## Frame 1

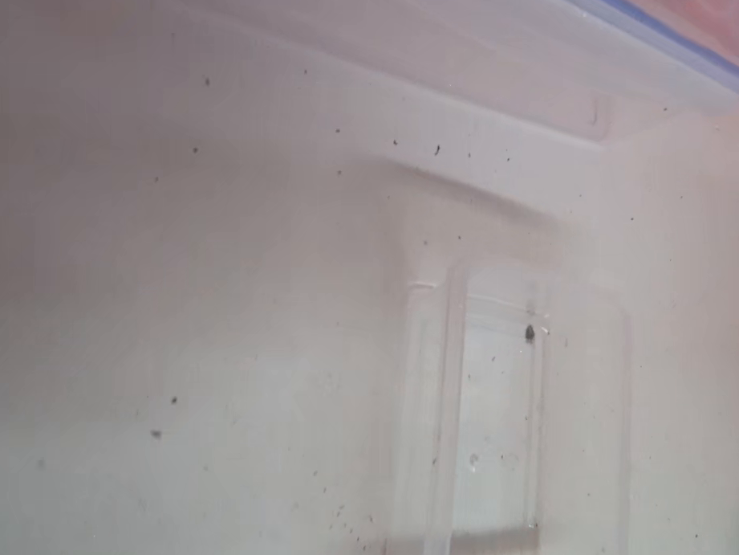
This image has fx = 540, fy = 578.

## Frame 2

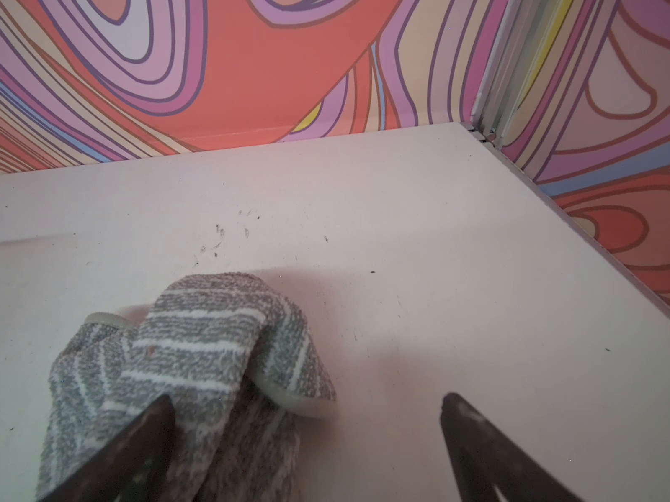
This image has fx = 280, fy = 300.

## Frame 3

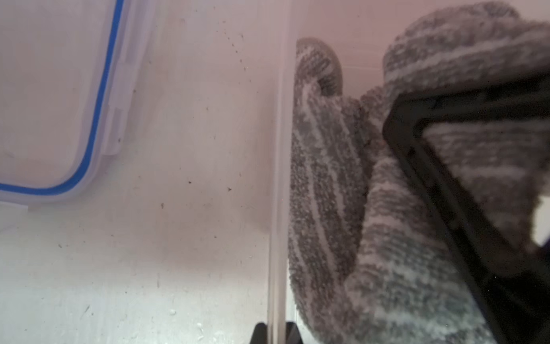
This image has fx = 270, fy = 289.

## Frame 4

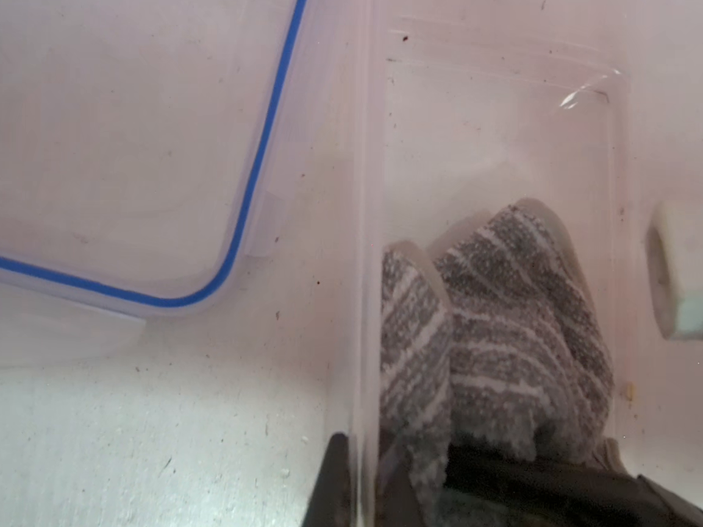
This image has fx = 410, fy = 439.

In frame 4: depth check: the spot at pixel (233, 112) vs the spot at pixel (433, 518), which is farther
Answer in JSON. {"answer": "spot at pixel (233, 112)"}
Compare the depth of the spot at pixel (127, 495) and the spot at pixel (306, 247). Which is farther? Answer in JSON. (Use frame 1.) {"answer": "spot at pixel (306, 247)"}
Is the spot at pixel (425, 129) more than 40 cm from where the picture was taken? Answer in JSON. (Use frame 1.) {"answer": false}
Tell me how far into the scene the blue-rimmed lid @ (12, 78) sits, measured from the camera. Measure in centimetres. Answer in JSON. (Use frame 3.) {"answer_cm": 12.7}
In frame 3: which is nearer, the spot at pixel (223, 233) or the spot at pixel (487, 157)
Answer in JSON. {"answer": "spot at pixel (487, 157)"}
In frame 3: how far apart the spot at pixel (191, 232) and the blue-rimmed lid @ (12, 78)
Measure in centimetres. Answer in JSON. {"answer_cm": 10.8}
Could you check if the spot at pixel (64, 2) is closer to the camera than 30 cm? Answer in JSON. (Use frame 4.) {"answer": true}
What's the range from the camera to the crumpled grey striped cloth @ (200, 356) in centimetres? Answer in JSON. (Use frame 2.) {"answer_cm": 10.0}
